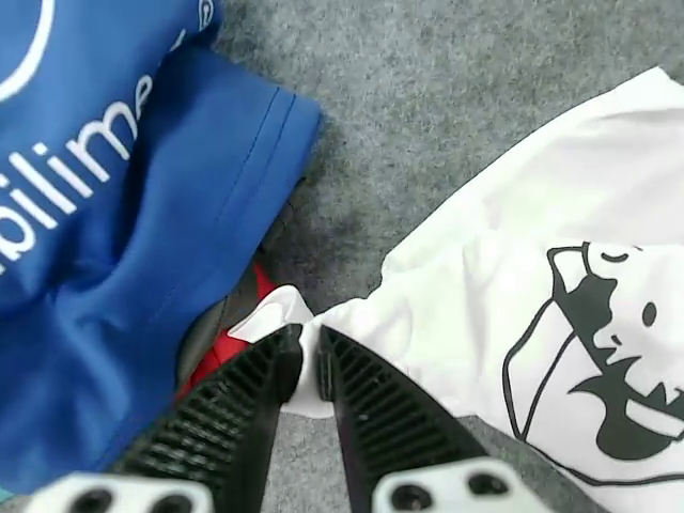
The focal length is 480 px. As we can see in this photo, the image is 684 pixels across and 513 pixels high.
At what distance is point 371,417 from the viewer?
0.310 feet

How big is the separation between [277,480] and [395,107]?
183 millimetres

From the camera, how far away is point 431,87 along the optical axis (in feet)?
0.67

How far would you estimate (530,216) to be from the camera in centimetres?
20.0

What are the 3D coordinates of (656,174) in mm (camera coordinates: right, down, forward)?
(129, -31, 194)

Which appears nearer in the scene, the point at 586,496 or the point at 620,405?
the point at 620,405

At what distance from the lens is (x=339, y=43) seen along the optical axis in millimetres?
200

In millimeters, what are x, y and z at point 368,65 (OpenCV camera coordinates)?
(15, -77, 202)

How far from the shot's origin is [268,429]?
103 mm

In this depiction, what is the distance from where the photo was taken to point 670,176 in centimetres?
19.3

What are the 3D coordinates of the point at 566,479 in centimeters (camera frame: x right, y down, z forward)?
(11.5, 11.1, 23.8)

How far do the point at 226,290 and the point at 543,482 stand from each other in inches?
7.41

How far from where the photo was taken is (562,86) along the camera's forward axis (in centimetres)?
20.2

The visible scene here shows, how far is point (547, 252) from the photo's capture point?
0.655 ft

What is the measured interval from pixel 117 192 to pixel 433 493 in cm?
11.2

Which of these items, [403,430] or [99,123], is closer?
[403,430]

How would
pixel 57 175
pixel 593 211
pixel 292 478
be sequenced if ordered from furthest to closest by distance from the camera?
pixel 292 478
pixel 593 211
pixel 57 175

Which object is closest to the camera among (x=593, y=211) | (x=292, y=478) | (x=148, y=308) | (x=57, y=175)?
(x=57, y=175)

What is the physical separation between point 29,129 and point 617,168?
20.4 cm

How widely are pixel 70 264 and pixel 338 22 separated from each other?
137 mm

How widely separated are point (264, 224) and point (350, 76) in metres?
0.08

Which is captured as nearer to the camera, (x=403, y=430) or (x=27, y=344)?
(x=403, y=430)

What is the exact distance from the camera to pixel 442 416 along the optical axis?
0.304 ft
